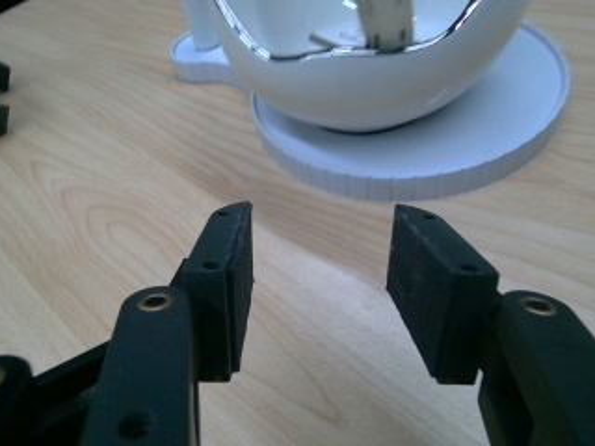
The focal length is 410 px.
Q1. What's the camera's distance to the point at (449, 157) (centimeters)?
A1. 18.1cm

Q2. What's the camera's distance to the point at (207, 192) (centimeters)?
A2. 21.4cm

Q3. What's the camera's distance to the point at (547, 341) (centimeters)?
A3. 6.1cm

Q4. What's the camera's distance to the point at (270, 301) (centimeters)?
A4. 16.7cm

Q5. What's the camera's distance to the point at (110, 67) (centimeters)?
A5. 32.4cm

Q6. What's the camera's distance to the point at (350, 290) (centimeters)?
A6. 16.4cm

